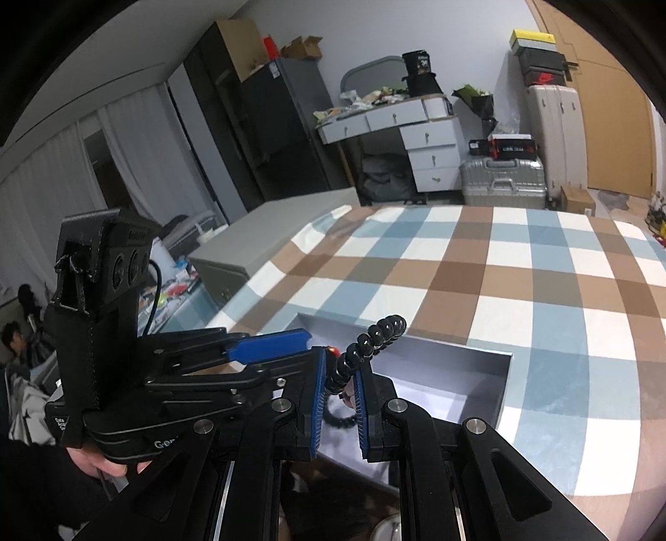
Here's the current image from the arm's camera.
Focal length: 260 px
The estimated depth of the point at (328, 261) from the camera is 44 centimeters.
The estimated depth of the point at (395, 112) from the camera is 128 centimeters.
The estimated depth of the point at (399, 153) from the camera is 182 centimeters.
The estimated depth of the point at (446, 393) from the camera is 18 centimeters.
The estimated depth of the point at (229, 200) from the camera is 280 centimeters.
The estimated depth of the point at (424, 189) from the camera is 157 centimeters.
